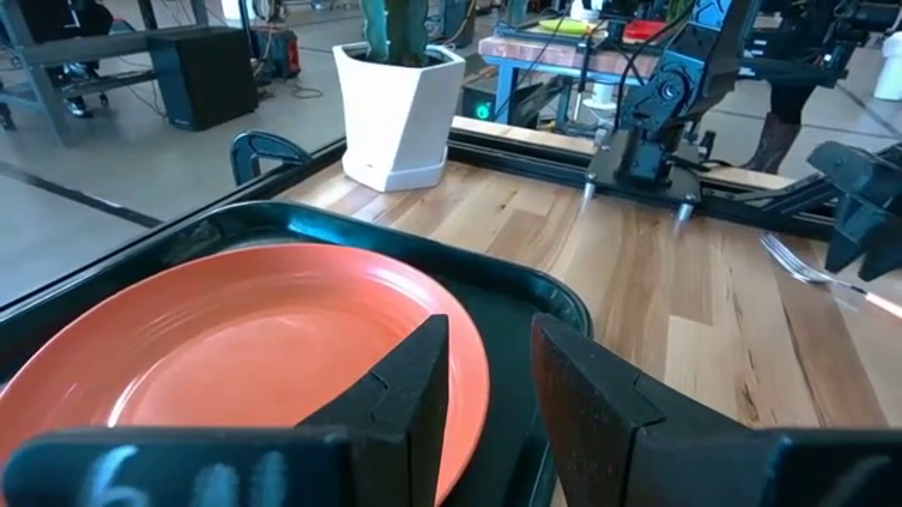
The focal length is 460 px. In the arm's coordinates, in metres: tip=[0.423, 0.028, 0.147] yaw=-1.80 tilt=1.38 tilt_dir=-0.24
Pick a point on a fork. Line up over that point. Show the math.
Fork: pixel (809, 275)
Where the gripper would land: below the image
Offset right in the image ≈ 0.328 m
Offset up in the image ≈ 0.267 m
Image right, in the arm's axes = (cos(yaw), sin(yaw)) = (cos(-1.80), sin(-1.80)) = (-0.227, -0.974)
Image up, in the arm's axes = (-sin(yaw), cos(yaw)) = (0.974, -0.227)
Move = offset right × image right + offset up × image up = 0.328 × (-0.227, -0.974) + 0.267 × (0.974, -0.227) = (0.186, -0.380) m
Goal = tip + move = (0.423, 0.028) + (0.186, -0.380) = (0.609, -0.352) m
Distance to move = √(0.186² + (-0.380)²) = 0.423 m
Lined up before the move (within 0.02 m)? 0.423 ≥ 0.02, so no
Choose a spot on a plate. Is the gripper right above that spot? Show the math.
Plate: pixel (230, 344)
Where the gripper would land: below the image
Offset right in the image ≈ -0.151 m
Offset up in the image ≈ 0.146 m
Image right, in the arm's axes = (cos(yaw), sin(yaw)) = (cos(-1.80), sin(-1.80)) = (-0.227, -0.974)
Image up, in the arm's axes = (-sin(yaw), cos(yaw)) = (0.974, -0.227)
Move = offset right × image right + offset up × image up = -0.151 × (-0.227, -0.974) + 0.146 × (0.974, -0.227) = (0.176, 0.114) m
Goal = tip + move = (0.423, 0.028) + (0.176, 0.114) = (0.599, 0.142) m
Distance to move = √(0.176² + 0.114²) = 0.210 m
Lined up (within 0.02 m)? 0.210 ≥ 0.02, so no
